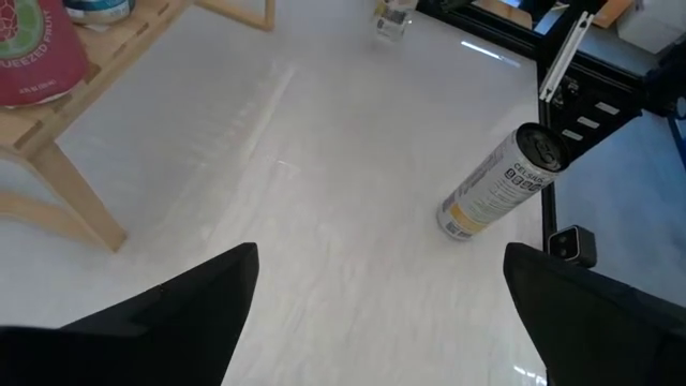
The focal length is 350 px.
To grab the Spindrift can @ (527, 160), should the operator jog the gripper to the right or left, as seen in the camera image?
right
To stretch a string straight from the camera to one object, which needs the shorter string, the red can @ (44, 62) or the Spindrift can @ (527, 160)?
the red can
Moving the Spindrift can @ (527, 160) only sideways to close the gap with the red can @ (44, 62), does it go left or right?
left
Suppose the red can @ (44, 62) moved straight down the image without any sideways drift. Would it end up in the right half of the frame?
no
